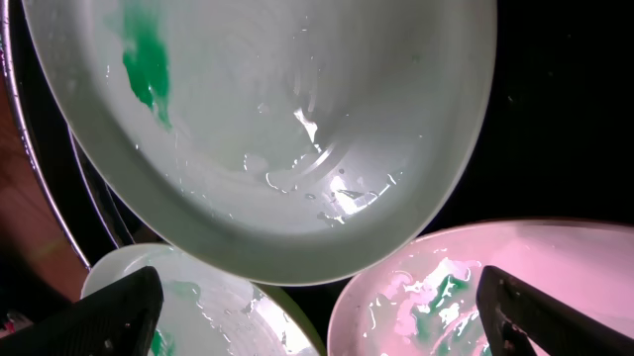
Tell me how far the end effector's fingertips are from the plate at pixel (273, 117).
Answer: 0.071 metres.
